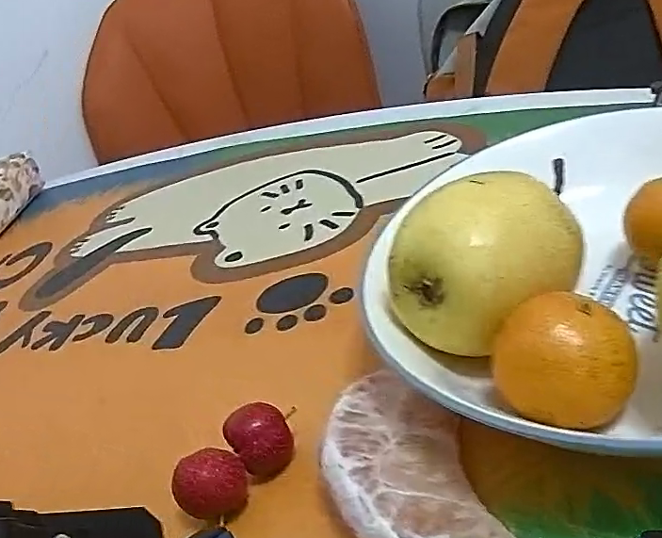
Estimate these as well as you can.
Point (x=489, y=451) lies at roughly 216 millimetres from the camera.
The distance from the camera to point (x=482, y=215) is 216 millimetres.
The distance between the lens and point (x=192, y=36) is 1121 millimetres.
